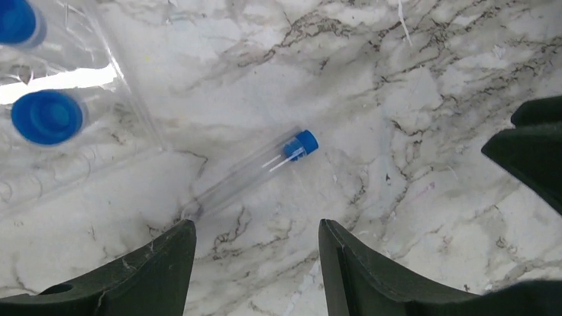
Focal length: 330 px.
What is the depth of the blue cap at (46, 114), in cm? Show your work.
True size ≈ 1.2 cm
Opposite edges: (42, 91), (53, 144)
Size in the image = √((53 - 42)² + (144 - 91)²) = 54 px
Depth = focal length · true size / size in the image = 330 · 1.2 / 54 = 7.3 cm
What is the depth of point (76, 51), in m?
0.145
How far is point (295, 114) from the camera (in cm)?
18.6
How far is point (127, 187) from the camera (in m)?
0.167
